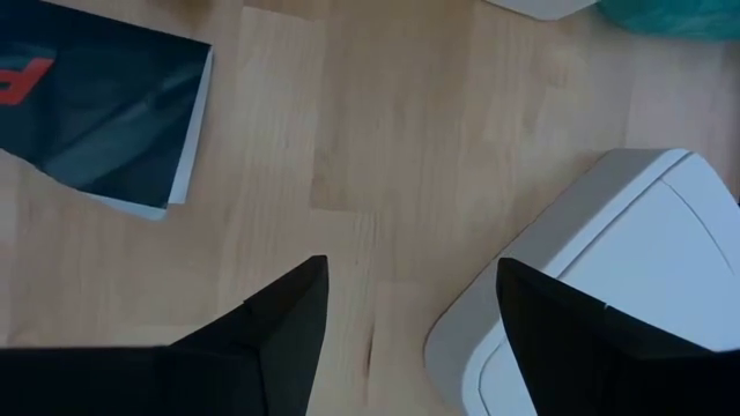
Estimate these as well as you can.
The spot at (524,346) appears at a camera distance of 0.09 m.
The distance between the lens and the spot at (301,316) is 0.08 m.
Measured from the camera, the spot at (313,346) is 0.09 m away.
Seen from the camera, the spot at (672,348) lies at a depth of 0.06 m.
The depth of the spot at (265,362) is 0.06 m.
